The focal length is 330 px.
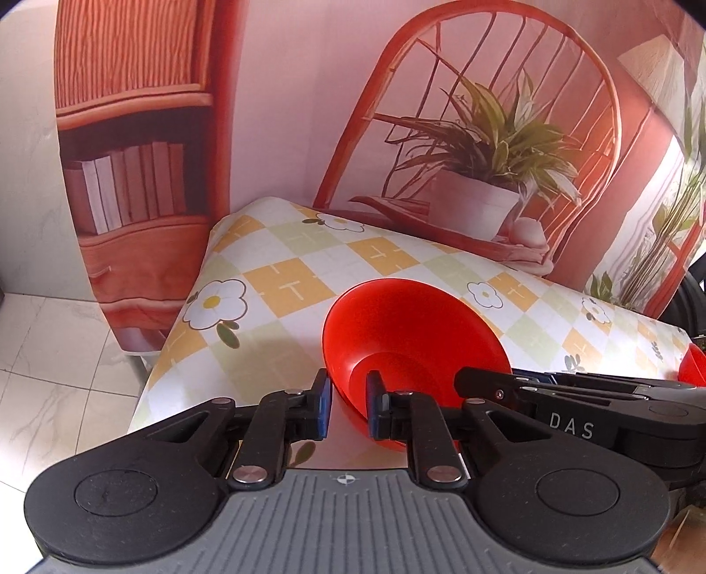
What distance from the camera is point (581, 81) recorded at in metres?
0.264

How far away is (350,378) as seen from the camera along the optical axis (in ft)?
0.611

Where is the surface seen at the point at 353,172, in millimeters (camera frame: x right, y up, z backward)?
(8, 151, -379)

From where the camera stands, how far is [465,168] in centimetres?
38.0

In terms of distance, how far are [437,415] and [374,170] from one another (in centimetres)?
34.8

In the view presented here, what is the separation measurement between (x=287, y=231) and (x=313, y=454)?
0.724 ft

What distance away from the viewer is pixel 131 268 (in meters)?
0.389

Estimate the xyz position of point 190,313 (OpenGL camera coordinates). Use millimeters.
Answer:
(-119, -12, -233)

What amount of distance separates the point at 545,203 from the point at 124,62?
0.574 meters

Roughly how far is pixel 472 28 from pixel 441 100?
0.096 metres

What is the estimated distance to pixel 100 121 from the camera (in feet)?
0.790

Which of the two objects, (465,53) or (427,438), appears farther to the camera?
(465,53)

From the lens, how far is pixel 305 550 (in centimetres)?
4.0

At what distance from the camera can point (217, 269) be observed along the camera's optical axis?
27.1 centimetres

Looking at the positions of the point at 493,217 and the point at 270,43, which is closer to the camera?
the point at 270,43

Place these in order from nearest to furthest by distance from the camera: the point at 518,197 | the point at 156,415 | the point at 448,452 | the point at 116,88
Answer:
the point at 448,452 → the point at 156,415 → the point at 116,88 → the point at 518,197

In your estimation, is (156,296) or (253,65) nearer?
(253,65)

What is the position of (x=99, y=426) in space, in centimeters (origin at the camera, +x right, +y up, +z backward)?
(-54.9, -28.4, -53.7)

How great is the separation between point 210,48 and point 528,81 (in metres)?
0.346

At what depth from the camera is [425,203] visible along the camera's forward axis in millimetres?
423

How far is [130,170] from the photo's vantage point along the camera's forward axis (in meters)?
0.302

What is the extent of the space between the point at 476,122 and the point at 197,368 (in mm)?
378

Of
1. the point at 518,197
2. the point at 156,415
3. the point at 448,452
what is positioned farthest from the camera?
the point at 518,197
